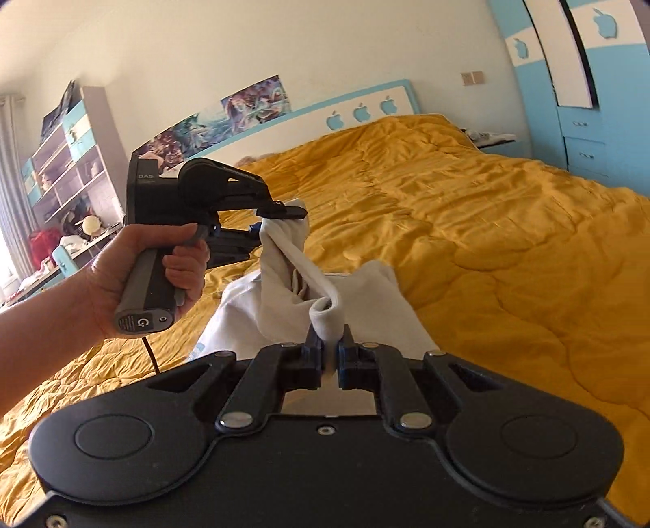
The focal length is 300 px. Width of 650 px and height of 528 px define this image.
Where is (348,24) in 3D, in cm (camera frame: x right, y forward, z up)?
(13.4, 146.7, 147.4)

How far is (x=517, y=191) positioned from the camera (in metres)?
0.494

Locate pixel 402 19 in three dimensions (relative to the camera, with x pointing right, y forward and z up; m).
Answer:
(0.480, 1.426, 1.533)

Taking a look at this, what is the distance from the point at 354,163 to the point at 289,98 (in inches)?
28.77

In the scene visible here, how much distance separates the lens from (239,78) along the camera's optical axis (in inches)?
64.32

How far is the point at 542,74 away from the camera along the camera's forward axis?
1.199 meters

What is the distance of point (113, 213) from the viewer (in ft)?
5.925

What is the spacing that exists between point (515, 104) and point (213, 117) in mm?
2058

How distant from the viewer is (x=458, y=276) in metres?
0.323

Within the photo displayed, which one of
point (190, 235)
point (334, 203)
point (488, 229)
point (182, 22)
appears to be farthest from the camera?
point (182, 22)

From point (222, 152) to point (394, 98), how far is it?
1137 mm

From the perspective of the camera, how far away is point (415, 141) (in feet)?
4.339

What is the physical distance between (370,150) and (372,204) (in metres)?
0.787

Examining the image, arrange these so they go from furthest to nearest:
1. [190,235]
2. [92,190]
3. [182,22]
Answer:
[92,190] → [182,22] → [190,235]

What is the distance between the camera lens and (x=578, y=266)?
9.65 inches

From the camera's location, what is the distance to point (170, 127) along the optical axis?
1.763 metres

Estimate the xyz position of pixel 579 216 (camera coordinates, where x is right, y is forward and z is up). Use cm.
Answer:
(37.2, 33.1, 6.8)

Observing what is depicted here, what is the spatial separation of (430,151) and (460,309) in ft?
3.800

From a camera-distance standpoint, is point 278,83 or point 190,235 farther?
point 278,83

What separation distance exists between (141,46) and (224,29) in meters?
0.666

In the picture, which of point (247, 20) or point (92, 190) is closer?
point (247, 20)

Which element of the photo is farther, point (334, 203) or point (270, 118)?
point (270, 118)

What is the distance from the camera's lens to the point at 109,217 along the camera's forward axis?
1872mm
